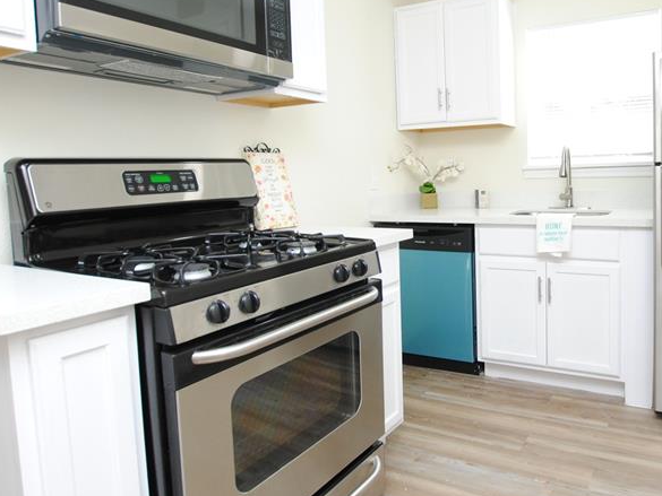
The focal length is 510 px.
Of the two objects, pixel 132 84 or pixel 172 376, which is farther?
pixel 132 84

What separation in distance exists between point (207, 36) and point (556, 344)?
2139mm

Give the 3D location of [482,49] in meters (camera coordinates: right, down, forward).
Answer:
(0.92, -1.22, 2.91)

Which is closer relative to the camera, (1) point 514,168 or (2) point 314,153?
(2) point 314,153

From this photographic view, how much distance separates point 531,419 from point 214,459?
1.62 meters

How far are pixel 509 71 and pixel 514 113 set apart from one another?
0.90ft

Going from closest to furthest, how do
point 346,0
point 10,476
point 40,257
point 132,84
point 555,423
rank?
point 10,476 < point 40,257 < point 132,84 < point 555,423 < point 346,0

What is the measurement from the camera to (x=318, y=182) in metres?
2.69

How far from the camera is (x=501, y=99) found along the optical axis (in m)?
2.93

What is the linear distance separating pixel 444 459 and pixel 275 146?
1.55 m

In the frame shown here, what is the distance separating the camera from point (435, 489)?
75.2 inches

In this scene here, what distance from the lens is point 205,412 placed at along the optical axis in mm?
1258

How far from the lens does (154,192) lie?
1.80 m

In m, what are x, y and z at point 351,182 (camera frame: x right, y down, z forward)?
(0.13, -0.38, 2.92)

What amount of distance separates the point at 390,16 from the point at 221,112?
1.63 metres

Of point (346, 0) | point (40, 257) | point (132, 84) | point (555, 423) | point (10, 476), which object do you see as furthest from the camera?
point (346, 0)

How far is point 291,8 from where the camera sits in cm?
198

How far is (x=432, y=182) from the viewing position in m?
3.44

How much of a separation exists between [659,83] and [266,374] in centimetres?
198

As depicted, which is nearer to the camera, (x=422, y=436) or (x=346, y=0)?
(x=422, y=436)

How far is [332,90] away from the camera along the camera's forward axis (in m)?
2.77

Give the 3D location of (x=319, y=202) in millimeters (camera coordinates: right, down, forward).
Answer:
(-41, -243, 2706)

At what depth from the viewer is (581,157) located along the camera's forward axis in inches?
116
